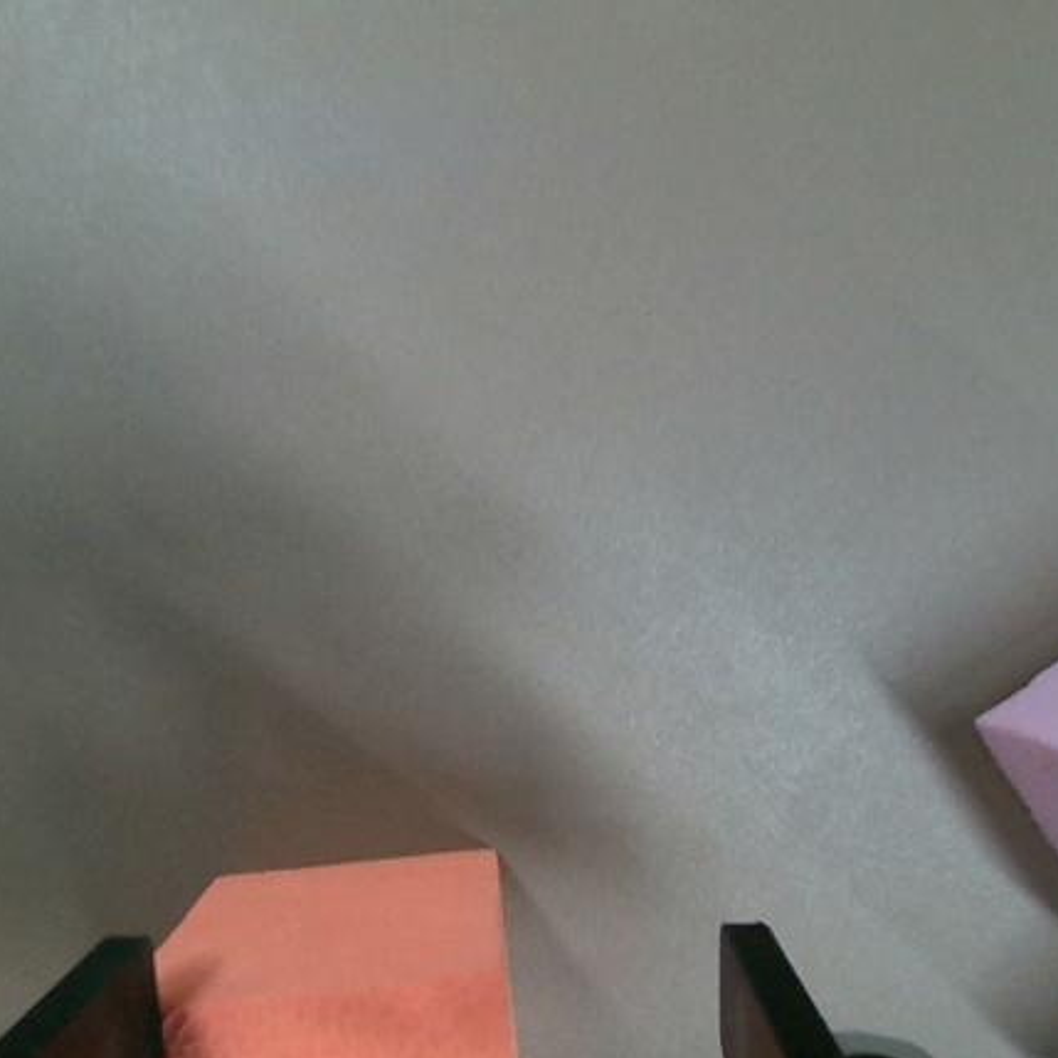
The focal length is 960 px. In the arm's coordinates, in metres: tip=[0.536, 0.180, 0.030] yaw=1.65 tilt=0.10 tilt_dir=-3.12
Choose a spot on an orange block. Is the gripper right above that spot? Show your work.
Orange block: at (336, 997)
Where the gripper would land: (441, 943)
Error right in the picture ~ -0.014 m
Error up in the picture ~ 0.002 m
Picture right, in the arm's axes = (cos(yaw), sin(yaw)) = (cos(1.65), sin(1.65)) = (-0.079, 0.997)
Picture up, in the arm's axes = (-sin(yaw), cos(yaw)) = (-0.997, -0.079)
Move = error right * picture right + error up * picture up = -0.014 * (-0.079, 0.997) + 0.002 * (-0.997, -0.079) = (-0.001, -0.014) m
Goal = tip + move = (0.536, 0.180) + (-0.001, -0.014) = (0.535, 0.166) m
Distance to move = sqrt((-0.001)**2 + (-0.014)**2) = 0.014 m
Lined up (within 0.02 m)? 0.014 < 0.02, so yes
